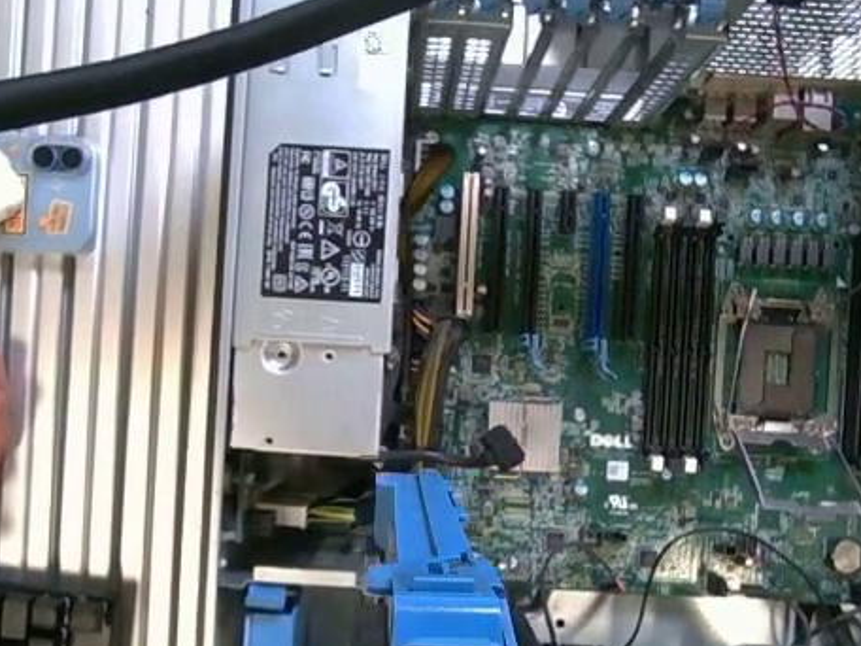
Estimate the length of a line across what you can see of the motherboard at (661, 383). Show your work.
True span ≈ 28.8 cm
Endpoints: (657, 589), (668, 127)
Span in pixels = √((668 - 657)² + (589 - 127)²) = 462 px
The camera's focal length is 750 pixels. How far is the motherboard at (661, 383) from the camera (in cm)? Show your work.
Distance from the camera = focal length · true span / span in pixels = 750 · 28.8 / 462 = 46.8 cm
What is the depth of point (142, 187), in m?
0.478
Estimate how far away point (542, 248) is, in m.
0.458
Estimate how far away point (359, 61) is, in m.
0.309
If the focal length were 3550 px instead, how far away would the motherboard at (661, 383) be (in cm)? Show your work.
Distance from the camera = focal length · true span / span in pixels = 3550 · 28.8 / 462 = 221.3 cm
